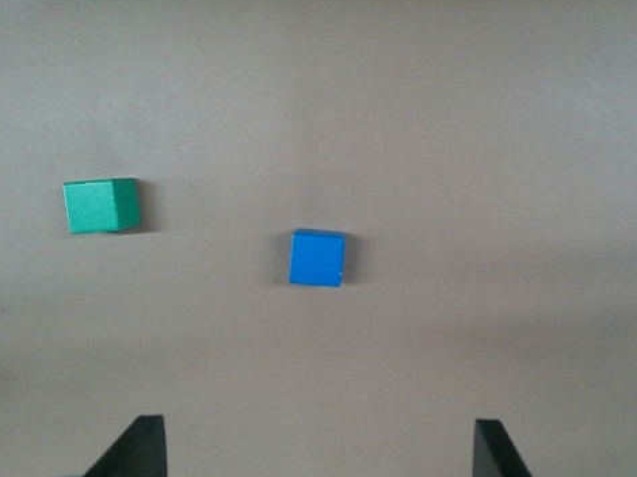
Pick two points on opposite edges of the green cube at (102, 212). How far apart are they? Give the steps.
True size ≈ 5.1 cm
Edge pixels: (100, 179), (104, 232)
Apparent size = √((104 - 100)² + (232 - 179)²) = 53 px
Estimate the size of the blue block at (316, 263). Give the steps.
True size ≈ 5.2 cm
Edge pixels: (315, 284), (319, 230)
Apparent size = √((319 - 315)² + (284 - 230)²) = 54 px
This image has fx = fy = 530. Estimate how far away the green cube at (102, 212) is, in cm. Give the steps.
Depth = focal length × true size / apparent size = 530 × 5.1 / 53 = 51.0 cm
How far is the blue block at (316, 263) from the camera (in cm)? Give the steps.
Depth = focal length × true size / apparent size = 530 × 5.2 / 54 = 51.0 cm
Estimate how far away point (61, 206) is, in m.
0.548
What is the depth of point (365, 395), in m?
0.575
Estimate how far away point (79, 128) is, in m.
0.537
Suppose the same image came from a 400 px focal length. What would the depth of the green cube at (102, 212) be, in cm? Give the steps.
Depth = focal length × true size / apparent size = 400 × 5.1 / 53 = 38.5 cm
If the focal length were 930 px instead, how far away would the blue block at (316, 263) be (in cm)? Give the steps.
Depth = focal length × true size / apparent size = 930 × 5.2 / 54 = 89.6 cm
